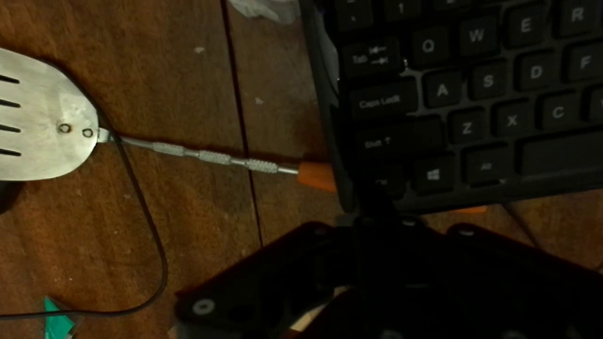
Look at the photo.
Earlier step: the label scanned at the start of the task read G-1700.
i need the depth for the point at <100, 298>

Looks like 9.7 inches.

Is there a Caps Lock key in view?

Yes, there is.

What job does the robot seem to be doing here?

It seems to be reaching toward the things on a cluttered wooden surface, perhaps to pick up or move one, but the exact task isn't clear.

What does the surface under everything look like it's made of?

Brown wood

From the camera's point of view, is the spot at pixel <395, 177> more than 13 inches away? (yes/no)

no

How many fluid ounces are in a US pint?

There are 16 US fluid ounces in a US pint.

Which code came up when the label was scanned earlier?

G-1700

